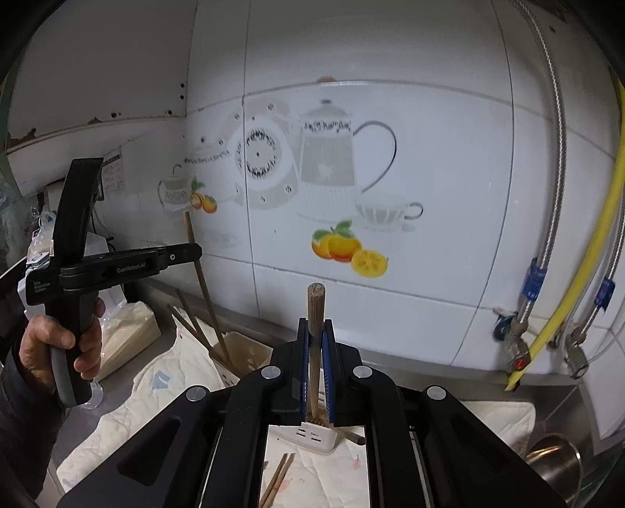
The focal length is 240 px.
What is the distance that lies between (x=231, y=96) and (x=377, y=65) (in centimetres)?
19.8

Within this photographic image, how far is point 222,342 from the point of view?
309mm

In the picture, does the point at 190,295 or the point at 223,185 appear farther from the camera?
the point at 190,295

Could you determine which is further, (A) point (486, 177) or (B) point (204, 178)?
(B) point (204, 178)

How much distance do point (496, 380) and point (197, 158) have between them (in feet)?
1.92

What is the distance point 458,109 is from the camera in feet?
0.58

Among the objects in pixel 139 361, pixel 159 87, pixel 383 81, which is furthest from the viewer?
pixel 139 361

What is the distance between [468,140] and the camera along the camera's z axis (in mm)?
186

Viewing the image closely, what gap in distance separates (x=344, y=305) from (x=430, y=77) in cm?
31.0

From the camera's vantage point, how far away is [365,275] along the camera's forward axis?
0.30 meters

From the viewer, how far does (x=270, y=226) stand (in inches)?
12.84

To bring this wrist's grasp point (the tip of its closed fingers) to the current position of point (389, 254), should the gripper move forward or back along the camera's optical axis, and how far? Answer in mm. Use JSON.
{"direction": "forward", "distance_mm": 148}

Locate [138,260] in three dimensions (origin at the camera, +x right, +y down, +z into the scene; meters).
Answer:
(-0.127, -0.004, 0.143)

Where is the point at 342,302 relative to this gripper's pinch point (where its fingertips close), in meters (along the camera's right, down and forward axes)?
(0.042, 0.015, 0.203)

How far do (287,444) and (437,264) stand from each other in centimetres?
33.9

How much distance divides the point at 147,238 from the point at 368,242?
49.9cm

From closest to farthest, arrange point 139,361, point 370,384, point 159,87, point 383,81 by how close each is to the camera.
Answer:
point 370,384
point 383,81
point 159,87
point 139,361

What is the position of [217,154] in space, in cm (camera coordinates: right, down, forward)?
(-14.0, -16.3, 30.9)

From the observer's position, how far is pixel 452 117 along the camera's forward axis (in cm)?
18.3

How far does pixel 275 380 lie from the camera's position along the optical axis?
0.246ft

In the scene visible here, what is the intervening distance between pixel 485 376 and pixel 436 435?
1.119 ft

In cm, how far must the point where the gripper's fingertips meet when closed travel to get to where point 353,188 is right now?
18.6

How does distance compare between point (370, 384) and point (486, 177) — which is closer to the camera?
point (370, 384)

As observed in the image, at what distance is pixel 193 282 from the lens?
0.46m

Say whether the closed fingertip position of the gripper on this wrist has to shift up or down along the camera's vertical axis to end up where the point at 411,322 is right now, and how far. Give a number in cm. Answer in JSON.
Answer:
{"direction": "down", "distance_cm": 4.0}

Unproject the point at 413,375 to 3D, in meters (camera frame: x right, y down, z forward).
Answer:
(0.150, 0.162, 0.305)

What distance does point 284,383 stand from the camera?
0.253 feet
